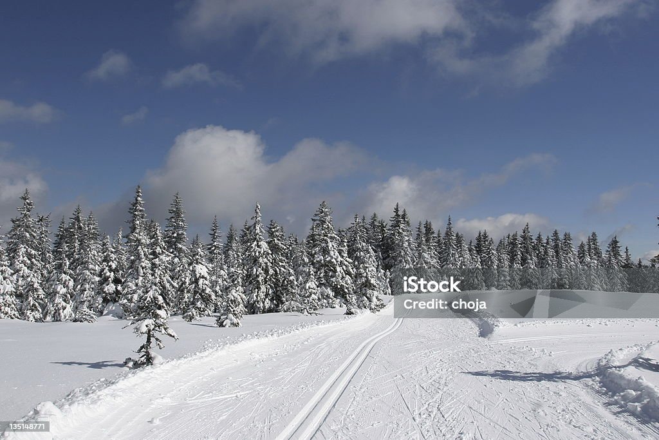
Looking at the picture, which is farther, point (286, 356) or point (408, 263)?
point (408, 263)

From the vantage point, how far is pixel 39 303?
121 ft

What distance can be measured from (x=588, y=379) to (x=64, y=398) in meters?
14.3

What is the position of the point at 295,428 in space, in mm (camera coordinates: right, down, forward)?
(-666, 4108, 7398)

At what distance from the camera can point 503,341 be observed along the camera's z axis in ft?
65.5

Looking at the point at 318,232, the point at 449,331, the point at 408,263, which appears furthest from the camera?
the point at 408,263

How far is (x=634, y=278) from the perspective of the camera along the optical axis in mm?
77000

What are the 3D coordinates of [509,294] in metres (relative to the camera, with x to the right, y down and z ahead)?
(26.27, 10.81, 54.84)

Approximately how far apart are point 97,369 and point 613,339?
24.6m

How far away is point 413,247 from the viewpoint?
72.1 metres

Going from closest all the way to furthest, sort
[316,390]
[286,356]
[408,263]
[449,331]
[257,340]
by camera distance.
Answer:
[316,390]
[286,356]
[257,340]
[449,331]
[408,263]

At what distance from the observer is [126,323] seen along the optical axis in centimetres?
2791

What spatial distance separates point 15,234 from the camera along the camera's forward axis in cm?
3334

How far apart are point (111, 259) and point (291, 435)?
36.5 metres

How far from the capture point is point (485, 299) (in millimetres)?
56594

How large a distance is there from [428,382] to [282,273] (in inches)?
1241

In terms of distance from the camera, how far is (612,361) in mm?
13359

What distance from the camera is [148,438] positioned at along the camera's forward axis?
706 centimetres

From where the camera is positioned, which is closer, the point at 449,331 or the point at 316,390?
the point at 316,390

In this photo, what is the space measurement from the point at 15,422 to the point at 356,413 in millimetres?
6444

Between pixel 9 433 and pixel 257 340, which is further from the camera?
pixel 257 340

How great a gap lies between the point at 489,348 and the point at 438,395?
9.13 metres

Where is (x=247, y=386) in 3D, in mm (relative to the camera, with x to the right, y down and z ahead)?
(-2320, 4694, 10617)
